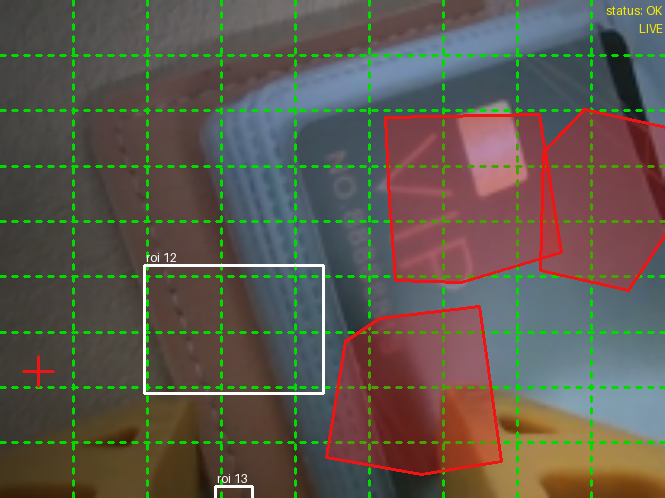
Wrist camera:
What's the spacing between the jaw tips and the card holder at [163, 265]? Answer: 1.0 inches
